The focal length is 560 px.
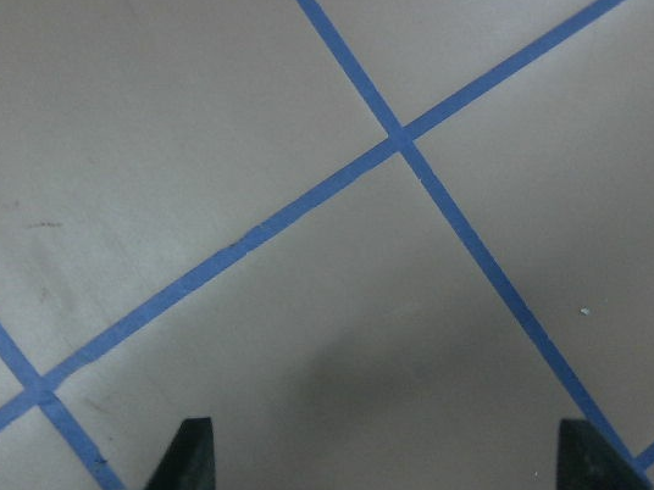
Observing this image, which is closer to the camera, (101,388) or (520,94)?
(101,388)

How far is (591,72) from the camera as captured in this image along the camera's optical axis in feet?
1.146

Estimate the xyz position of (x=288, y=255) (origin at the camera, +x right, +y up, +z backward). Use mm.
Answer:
(-22, -6, -330)

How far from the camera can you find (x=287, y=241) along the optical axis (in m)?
0.330

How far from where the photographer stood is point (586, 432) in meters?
0.135

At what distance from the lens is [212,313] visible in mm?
326

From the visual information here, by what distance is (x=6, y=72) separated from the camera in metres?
0.321

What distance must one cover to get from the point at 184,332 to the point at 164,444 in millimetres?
63

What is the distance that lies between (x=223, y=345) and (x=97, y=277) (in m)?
0.081

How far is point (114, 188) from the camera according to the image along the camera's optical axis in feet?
1.061

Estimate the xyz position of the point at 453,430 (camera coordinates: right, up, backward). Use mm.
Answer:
(75, -110, -335)

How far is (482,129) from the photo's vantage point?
34.3 centimetres

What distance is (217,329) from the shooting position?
32.5 centimetres

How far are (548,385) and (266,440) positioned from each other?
17.1 centimetres

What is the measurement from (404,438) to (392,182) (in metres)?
0.151

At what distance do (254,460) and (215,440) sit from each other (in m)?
0.025

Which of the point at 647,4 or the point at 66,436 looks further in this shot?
the point at 647,4

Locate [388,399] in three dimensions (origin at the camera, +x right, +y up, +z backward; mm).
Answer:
(36, -90, -332)

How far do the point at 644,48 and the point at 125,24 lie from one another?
0.322 meters

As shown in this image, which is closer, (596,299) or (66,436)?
(66,436)

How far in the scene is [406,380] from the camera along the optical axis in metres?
0.334
